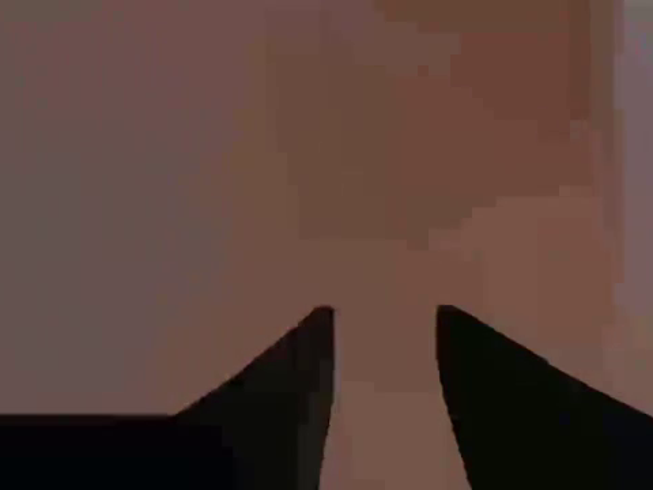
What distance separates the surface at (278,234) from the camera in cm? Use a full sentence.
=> The camera sees the surface at (278,234) at a depth of 15.8 cm.
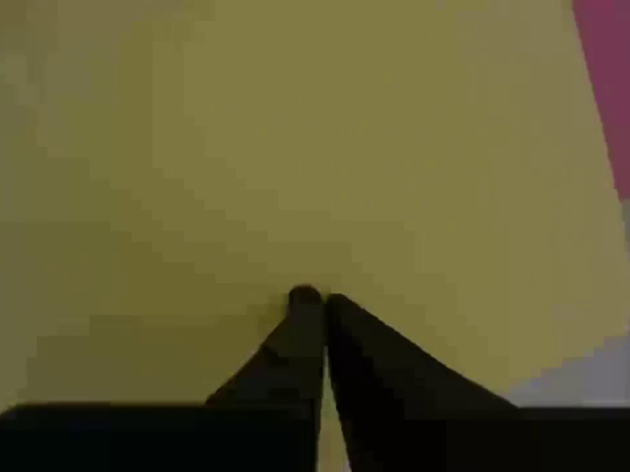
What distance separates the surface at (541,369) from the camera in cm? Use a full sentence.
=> The camera sees the surface at (541,369) at a depth of 12.8 cm.
